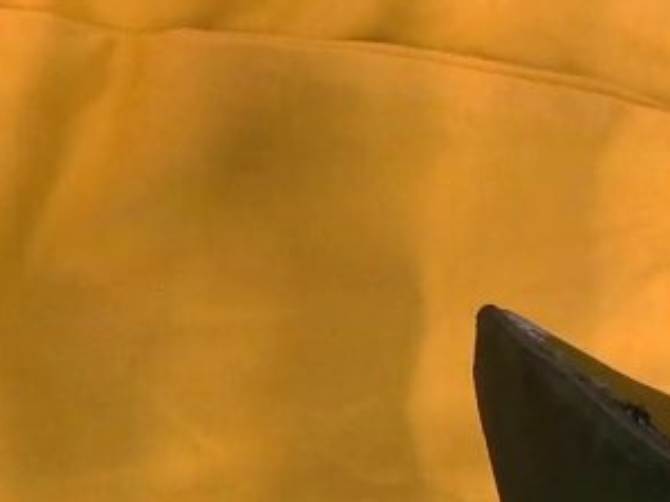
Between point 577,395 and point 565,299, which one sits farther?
point 565,299

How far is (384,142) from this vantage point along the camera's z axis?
0.558 feet

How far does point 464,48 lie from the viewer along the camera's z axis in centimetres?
17.3

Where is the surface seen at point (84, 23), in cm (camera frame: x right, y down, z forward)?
(-4.7, -4.3, 15.9)

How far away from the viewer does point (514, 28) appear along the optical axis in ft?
0.57

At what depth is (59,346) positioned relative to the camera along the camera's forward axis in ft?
0.54

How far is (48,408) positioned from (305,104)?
0.251 feet

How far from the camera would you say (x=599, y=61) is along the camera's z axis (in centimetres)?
17.7

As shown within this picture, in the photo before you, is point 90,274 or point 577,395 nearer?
point 577,395

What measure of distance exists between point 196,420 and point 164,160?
0.166 feet

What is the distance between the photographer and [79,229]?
0.532 feet

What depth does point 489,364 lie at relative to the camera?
0.15 meters

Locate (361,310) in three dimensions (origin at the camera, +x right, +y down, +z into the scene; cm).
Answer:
(0.5, 1.1, 17.2)

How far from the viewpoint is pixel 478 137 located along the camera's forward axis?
17.3cm

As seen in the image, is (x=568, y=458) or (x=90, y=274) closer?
(x=568, y=458)

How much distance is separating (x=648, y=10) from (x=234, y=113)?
0.08m

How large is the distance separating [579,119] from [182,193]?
3.06 inches

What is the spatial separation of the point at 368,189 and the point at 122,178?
0.155ft

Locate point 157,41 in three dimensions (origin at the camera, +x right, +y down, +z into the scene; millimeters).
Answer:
(-34, -40, 162)

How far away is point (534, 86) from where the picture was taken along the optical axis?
17.4cm
